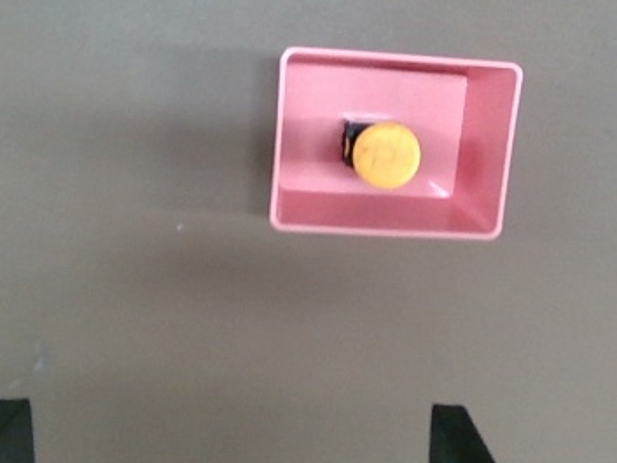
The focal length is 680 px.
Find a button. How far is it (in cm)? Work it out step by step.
Pixel: (385, 156)
Opposite edges: (352, 155), (420, 155)
Span in pixels = 420 - 352 = 68 px
Real span: about 3.9 cm
Distance from the camera = focal length * real span / span in pixels = 680 * 3.9 / 68 = 39.0 cm
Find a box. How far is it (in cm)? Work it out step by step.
Pixel: (392, 224)
Opposite edges: (277, 138), (511, 153)
Span in pixels = sqrt((511 - 277)^2 + (153 - 138)^2) = 234 px
Real span: about 15.4 cm
Distance from the camera = focal length * real span / span in pixels = 680 * 15.4 / 234 = 44.8 cm
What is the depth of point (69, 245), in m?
0.471
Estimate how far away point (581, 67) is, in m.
0.475
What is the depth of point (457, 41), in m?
0.463
